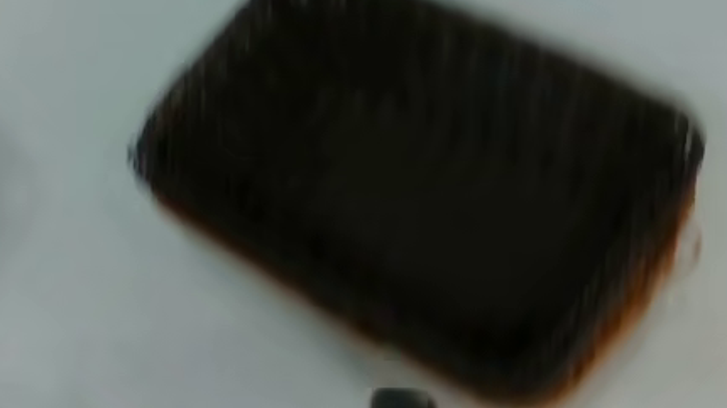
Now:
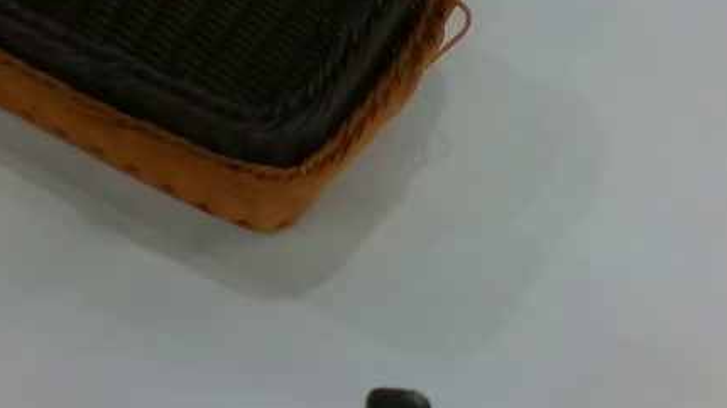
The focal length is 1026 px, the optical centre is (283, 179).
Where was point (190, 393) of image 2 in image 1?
out of view
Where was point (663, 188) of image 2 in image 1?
out of view
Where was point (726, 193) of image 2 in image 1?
out of view
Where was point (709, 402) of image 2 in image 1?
out of view
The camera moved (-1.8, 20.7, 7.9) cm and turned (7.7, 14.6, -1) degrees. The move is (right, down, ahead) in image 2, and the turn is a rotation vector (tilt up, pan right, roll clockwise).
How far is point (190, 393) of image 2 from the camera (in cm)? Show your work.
In image 1: out of view, so can't triangulate
Depth ≈ 47.4 cm
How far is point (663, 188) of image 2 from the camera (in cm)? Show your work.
In image 1: out of view, so can't triangulate
Depth ≈ 53.1 cm
